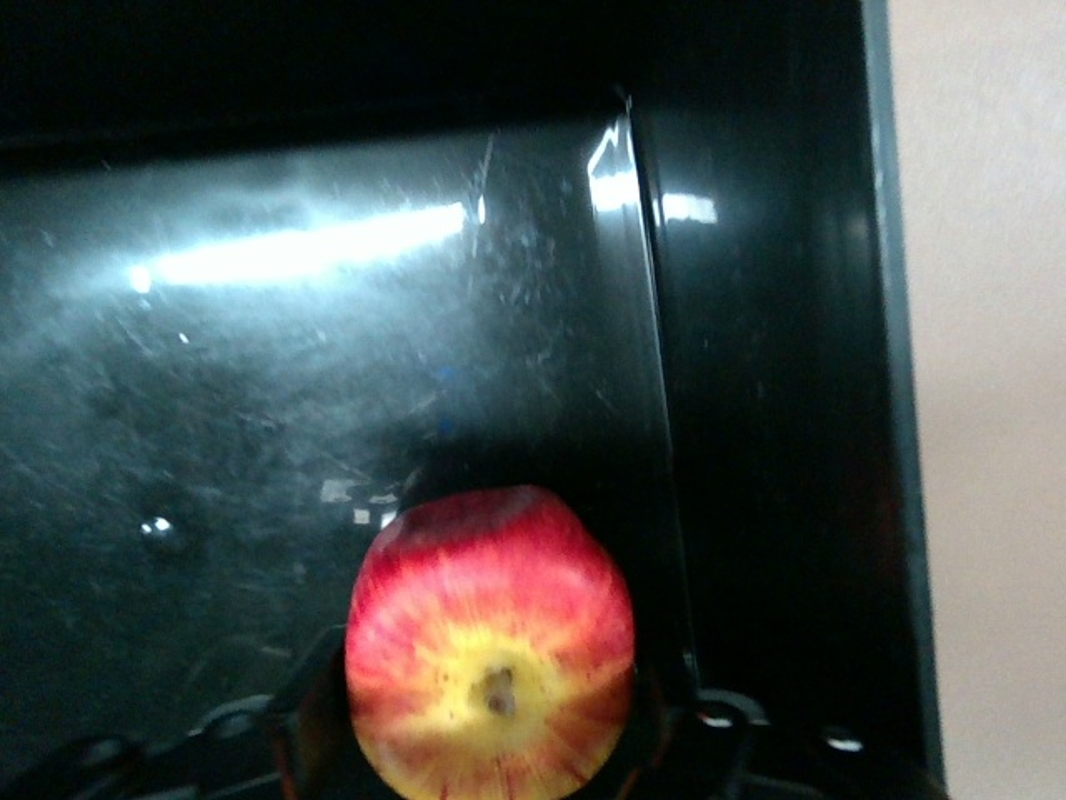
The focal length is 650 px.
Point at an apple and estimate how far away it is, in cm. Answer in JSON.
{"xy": [492, 644], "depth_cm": 12.3}
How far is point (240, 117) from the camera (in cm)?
16.9
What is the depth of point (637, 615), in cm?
19.7
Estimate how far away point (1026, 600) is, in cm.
21.0
